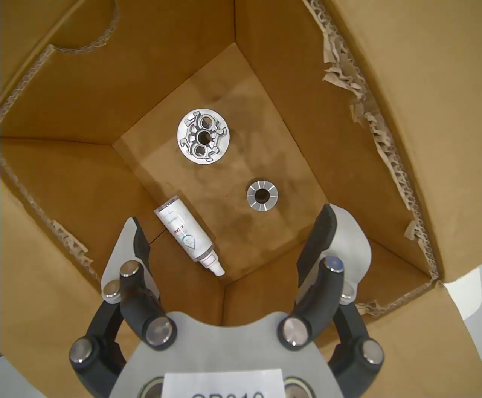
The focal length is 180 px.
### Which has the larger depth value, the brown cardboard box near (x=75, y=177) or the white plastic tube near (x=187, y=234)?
The white plastic tube

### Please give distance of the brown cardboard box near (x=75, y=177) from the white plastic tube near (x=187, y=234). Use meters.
0.142 m

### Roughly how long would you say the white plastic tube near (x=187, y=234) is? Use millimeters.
138 mm

